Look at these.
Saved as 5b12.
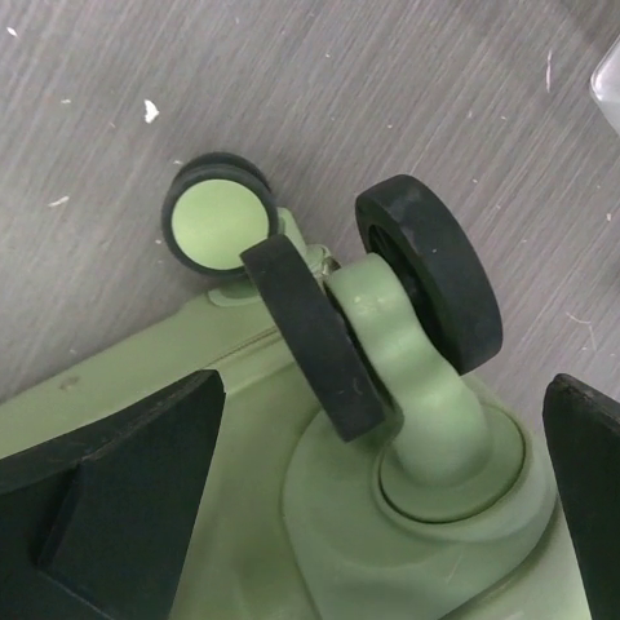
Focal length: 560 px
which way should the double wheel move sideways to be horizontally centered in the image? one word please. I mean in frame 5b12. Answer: left
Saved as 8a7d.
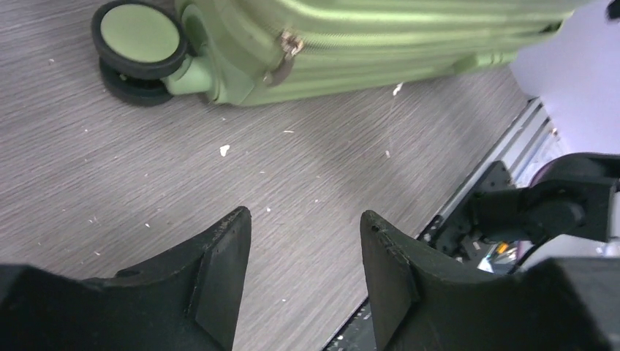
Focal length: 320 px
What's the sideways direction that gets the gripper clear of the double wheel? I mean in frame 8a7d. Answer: right
